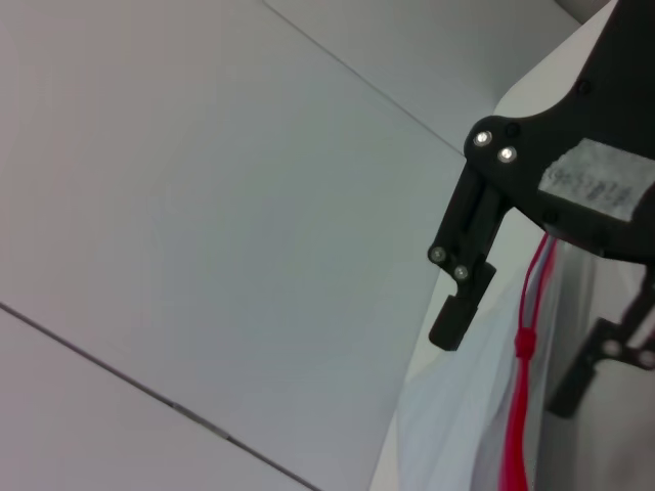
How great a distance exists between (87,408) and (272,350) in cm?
15.6

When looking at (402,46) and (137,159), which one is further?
(402,46)

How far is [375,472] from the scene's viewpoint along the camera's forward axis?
539 millimetres

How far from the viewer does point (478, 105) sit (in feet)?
2.663

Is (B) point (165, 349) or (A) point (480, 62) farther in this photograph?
(A) point (480, 62)

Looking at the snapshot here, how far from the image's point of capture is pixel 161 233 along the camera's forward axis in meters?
0.536

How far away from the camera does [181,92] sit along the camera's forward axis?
1.973 feet

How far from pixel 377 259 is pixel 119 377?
0.917 ft

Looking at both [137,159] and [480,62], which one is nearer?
[137,159]

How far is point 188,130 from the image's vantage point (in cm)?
58.9

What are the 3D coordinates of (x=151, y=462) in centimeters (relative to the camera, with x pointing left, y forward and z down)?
(12.4, 46.2, 15.8)

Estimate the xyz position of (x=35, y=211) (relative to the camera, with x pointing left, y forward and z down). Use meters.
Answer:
(0.224, 0.493, -0.029)

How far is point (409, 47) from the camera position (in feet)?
2.583

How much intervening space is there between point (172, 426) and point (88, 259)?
14.7cm

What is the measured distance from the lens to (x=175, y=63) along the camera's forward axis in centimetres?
61.1

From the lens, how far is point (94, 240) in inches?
19.93

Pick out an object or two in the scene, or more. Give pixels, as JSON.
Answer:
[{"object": "red strip", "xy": [519, 409]}]

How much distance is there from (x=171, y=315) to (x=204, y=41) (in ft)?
0.967
